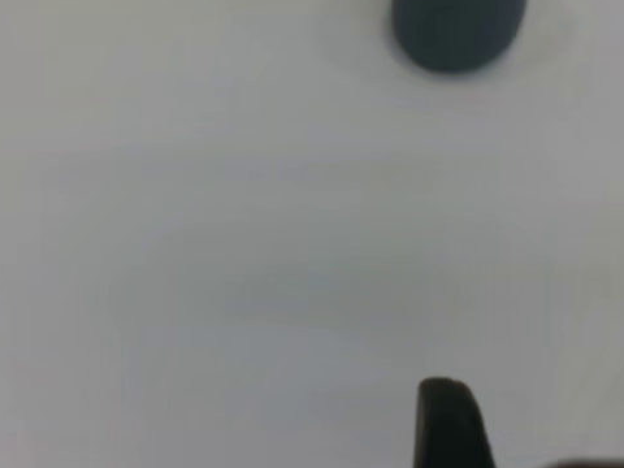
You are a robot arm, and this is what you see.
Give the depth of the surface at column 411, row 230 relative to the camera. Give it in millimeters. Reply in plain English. Looking through the camera, the surface at column 411, row 230 is about 492 mm away.
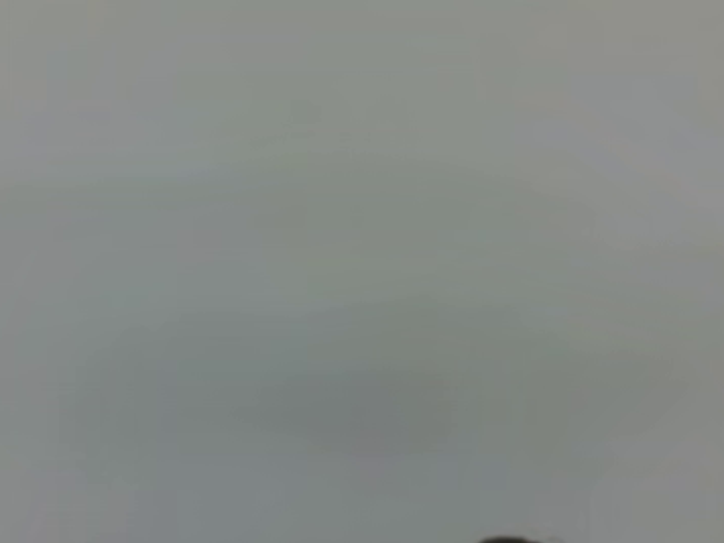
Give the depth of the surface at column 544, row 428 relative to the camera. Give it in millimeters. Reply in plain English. Looking through the camera, the surface at column 544, row 428 is about 464 mm away.
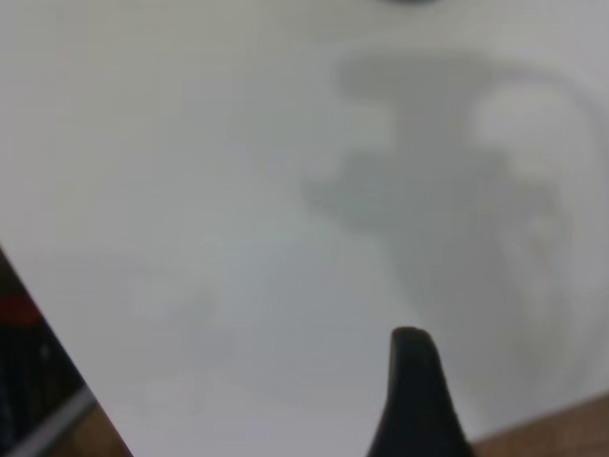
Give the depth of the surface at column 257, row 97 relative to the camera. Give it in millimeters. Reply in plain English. Looking through the camera, the surface at column 257, row 97 is about 410 mm away.
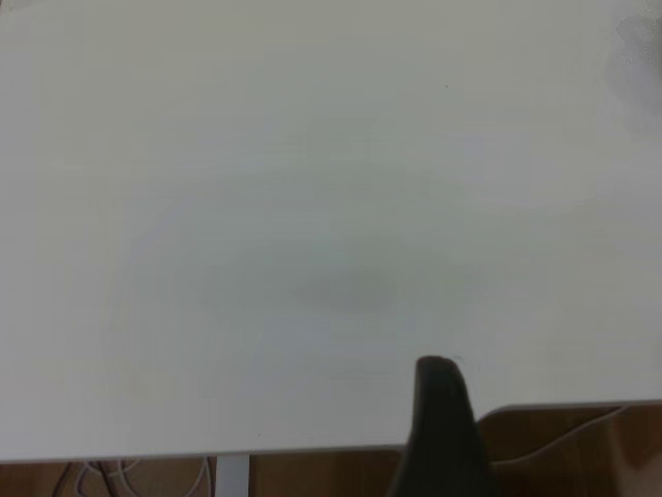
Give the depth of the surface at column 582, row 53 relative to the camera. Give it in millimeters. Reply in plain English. Looking through the camera, the surface at column 582, row 53 is about 556 mm away.
